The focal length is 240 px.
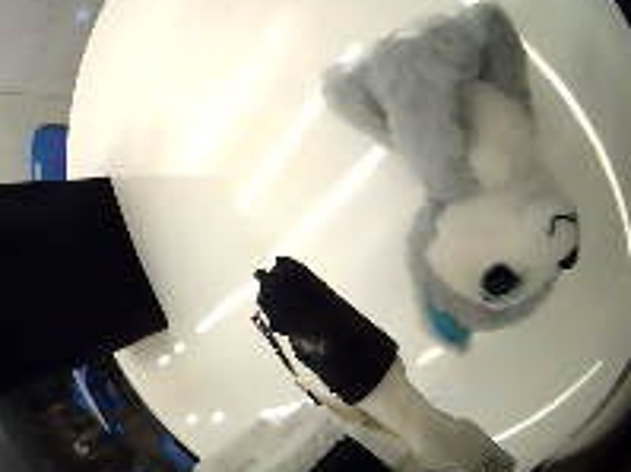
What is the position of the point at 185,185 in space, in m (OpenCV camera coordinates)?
(-0.135, -0.052, 0.221)

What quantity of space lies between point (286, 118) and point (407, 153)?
10.8 cm

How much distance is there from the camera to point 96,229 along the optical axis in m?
0.246

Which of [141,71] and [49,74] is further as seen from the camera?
[49,74]

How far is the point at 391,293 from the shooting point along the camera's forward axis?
0.163 metres

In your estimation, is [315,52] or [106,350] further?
[106,350]

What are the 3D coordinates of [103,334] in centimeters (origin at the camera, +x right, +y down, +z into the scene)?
(-24.3, 13.4, 20.6)

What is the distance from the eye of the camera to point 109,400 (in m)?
1.641

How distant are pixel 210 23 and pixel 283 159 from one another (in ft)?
0.554

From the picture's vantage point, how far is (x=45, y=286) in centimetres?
16.2

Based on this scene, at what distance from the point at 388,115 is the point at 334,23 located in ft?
0.376

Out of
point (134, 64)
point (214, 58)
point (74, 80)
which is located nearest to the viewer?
point (214, 58)

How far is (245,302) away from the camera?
21.9 centimetres

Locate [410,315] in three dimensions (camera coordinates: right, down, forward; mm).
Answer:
(66, 54, 162)

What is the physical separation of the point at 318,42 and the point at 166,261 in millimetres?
288

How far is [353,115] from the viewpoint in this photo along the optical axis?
9.2cm

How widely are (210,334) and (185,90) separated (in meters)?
0.279

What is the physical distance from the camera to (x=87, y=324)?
0.632 ft

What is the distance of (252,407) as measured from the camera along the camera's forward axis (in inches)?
9.99

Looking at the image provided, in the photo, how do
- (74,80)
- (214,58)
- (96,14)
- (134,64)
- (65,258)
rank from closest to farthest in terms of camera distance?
(214,58)
(65,258)
(134,64)
(96,14)
(74,80)

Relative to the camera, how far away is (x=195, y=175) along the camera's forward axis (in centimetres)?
21.2

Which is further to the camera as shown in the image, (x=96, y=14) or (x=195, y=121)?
(x=96, y=14)

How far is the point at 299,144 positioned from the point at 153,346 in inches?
15.89
